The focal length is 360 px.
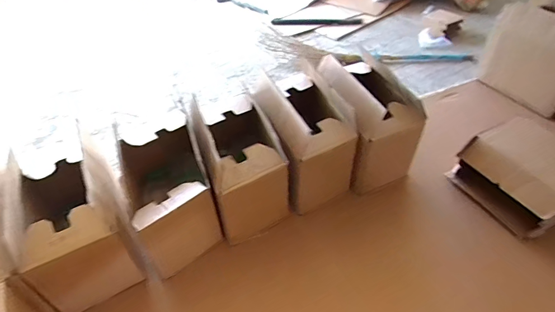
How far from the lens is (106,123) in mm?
2200

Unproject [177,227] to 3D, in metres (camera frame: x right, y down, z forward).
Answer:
(-0.183, 0.130, 0.649)

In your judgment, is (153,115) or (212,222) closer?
(212,222)

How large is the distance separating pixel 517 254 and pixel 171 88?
222.5 cm

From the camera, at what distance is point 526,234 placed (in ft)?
2.13

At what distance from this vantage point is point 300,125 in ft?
1.96

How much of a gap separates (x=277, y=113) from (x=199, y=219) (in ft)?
0.80

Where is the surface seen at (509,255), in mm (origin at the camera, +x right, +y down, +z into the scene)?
(448, 193, 686)

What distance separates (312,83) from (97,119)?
6.408ft

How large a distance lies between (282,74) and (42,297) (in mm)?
2112

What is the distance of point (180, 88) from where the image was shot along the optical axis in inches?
94.47

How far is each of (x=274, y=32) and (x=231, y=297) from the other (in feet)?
8.07

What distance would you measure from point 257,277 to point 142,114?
6.126 ft

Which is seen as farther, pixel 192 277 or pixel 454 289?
pixel 454 289

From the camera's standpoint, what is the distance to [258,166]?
1.954 ft

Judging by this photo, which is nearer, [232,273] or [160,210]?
[160,210]

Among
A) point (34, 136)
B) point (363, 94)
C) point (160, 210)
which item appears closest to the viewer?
point (160, 210)

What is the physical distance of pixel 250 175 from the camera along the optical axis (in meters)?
0.59

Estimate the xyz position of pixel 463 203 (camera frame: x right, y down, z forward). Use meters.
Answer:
(0.385, 0.099, 0.736)

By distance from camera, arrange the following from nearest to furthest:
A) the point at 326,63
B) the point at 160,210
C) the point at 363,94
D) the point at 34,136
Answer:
the point at 160,210
the point at 363,94
the point at 326,63
the point at 34,136

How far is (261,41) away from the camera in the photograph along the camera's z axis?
96.24 inches

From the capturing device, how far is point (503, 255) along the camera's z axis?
69.1 cm

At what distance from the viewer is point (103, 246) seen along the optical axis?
21.27 inches
